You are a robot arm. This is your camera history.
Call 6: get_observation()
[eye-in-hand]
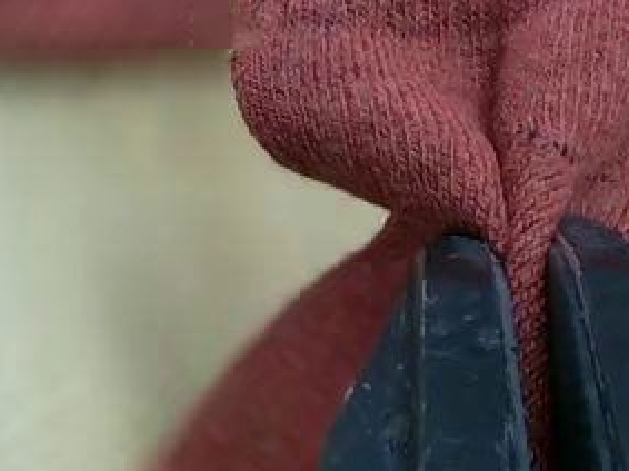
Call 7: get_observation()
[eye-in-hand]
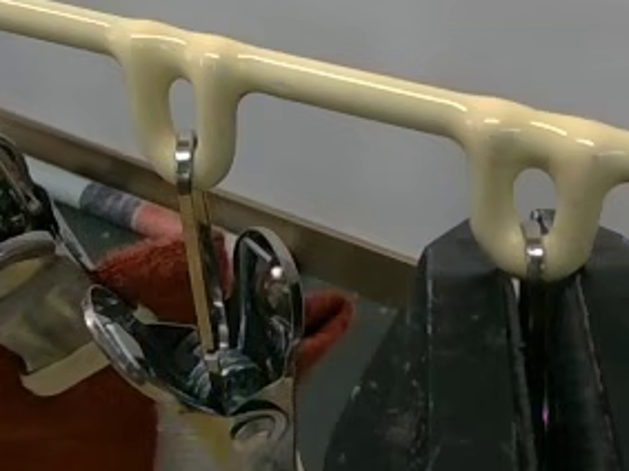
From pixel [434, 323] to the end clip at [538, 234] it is 16 mm.
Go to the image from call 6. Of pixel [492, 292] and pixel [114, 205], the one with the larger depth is pixel [114, 205].
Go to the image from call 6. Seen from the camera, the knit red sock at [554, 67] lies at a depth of 97 mm.
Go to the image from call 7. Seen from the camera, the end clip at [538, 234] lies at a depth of 83 mm.
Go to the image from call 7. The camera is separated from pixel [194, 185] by 99 mm.
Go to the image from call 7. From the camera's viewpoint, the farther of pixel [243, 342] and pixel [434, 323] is pixel [243, 342].
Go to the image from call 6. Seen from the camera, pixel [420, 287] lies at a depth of 81 mm.
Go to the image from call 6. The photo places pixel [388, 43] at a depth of 103 mm.
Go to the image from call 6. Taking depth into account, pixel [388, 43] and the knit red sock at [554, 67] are 20 mm apart.
